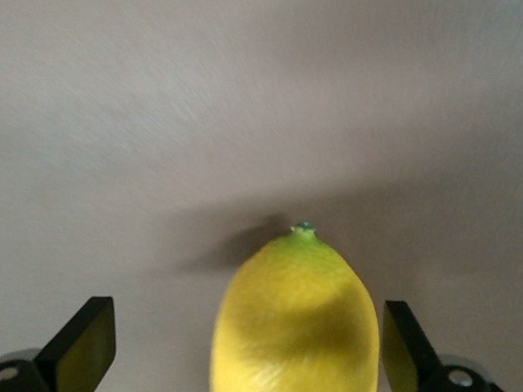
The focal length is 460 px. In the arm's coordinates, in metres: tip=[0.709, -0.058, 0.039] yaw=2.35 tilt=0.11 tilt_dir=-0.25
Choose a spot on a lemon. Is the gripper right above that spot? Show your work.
Lemon: at (296, 336)
Going straight down, the gripper lands at: (249, 323)
Gap right in the image ≈ 0.018 m
Gap up in the image ≈ 0.005 m, ignoring height (the point only appears below the landing spot because of the viewpoint)
Image right, in the arm's axes = (cos(yaw), sin(yaw)) = (cos(2.35), sin(2.35)) = (-0.703, 0.711)
Image up, in the arm's axes = (-sin(yaw), cos(yaw)) = (-0.711, -0.703)
Move = gap right × image right + gap up × image up = 0.018 × (-0.703, 0.711) + 0.005 × (-0.711, -0.703) = (-0.016, 0.009) m
New position = tip + move = (0.709, -0.058) + (-0.016, 0.009) = (0.693, -0.049) m
Distance to move = √((-0.016)² + 0.009²) = 0.018 m
Lined up (within 0.02 m)? 0.018 < 0.02, so yes
